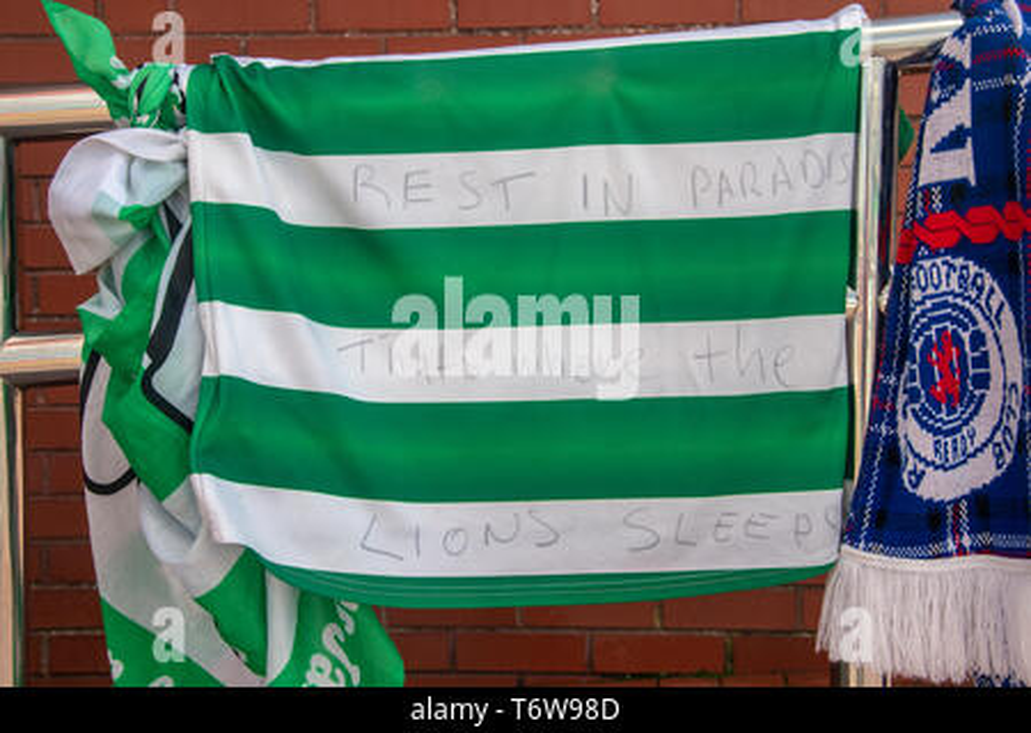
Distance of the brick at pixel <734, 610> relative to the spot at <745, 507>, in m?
0.72
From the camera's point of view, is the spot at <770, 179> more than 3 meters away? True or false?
False.
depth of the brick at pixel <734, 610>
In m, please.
2.10
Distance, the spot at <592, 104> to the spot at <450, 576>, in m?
0.51
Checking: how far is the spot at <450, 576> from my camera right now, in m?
1.42
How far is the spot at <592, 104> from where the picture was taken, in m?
1.40
